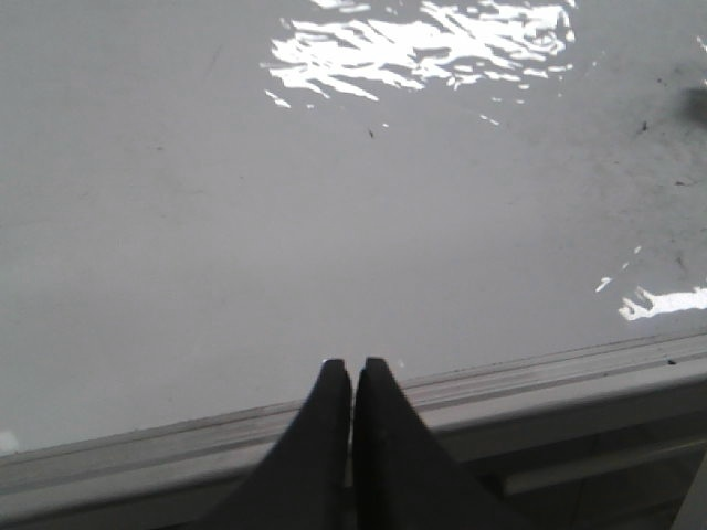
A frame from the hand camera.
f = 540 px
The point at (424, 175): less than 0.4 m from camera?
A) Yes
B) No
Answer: A) Yes
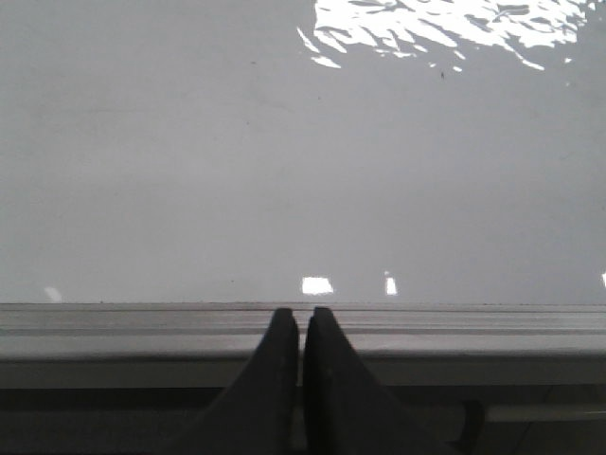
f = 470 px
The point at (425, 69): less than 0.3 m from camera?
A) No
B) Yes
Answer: B) Yes
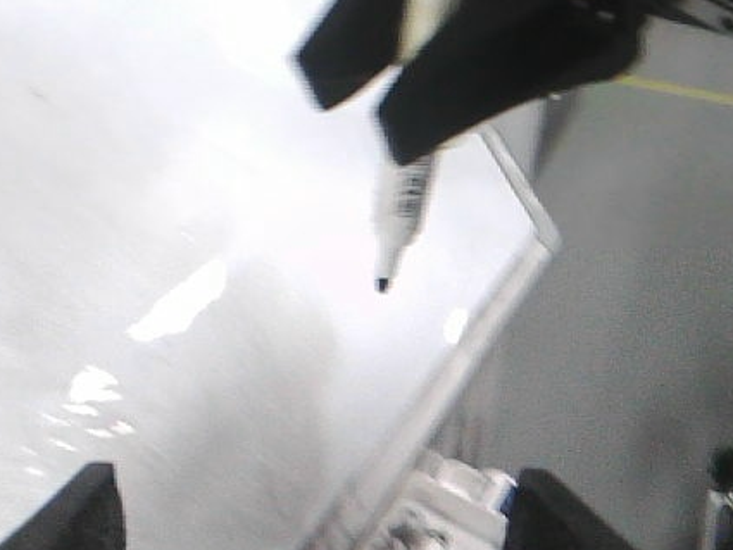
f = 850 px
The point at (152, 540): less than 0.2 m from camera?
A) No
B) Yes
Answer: A) No
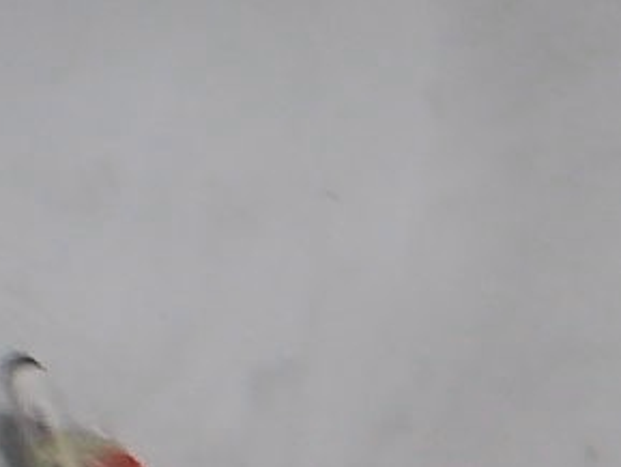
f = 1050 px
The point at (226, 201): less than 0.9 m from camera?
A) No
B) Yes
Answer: B) Yes
